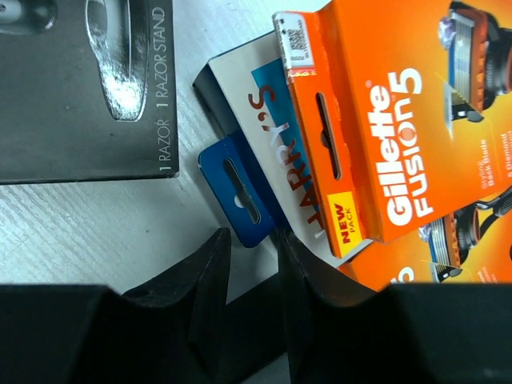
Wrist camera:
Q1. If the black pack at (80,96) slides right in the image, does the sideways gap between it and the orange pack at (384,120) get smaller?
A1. Yes

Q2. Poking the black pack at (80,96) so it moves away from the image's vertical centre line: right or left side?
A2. Right

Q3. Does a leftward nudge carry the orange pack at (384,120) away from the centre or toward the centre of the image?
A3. Toward the centre

